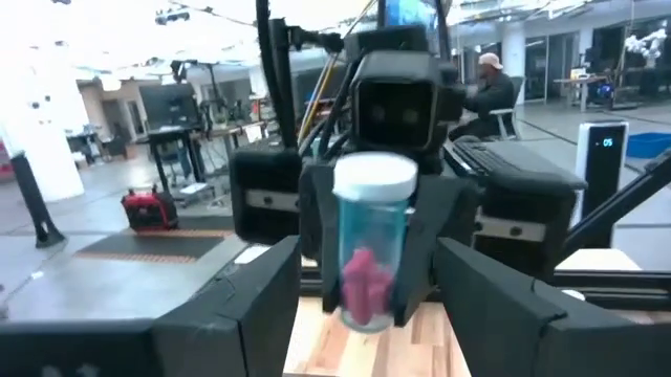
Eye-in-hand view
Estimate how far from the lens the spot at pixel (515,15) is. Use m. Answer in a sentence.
The camera's distance to the spot at pixel (515,15) comes out to 4.63 metres.
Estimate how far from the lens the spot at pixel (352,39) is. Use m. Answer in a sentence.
The camera's distance to the spot at pixel (352,39) comes out to 0.23 metres.
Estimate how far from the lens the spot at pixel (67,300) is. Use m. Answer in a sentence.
The camera's distance to the spot at pixel (67,300) comes out to 2.32 metres.
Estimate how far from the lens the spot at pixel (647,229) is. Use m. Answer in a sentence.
The camera's distance to the spot at pixel (647,229) comes out to 2.36 metres.
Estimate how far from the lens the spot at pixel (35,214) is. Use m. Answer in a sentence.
The camera's distance to the spot at pixel (35,214) comes out to 3.28 metres.
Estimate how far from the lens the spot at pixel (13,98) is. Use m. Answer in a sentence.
The camera's distance to the spot at pixel (13,98) comes out to 4.30 metres.
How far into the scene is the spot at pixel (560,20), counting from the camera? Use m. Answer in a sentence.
From the lens, the spot at pixel (560,20) is about 4.62 metres away.
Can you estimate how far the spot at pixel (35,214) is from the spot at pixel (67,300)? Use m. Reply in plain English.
Straight-line distance, the spot at pixel (67,300) to the spot at pixel (35,214): 1.55 metres.
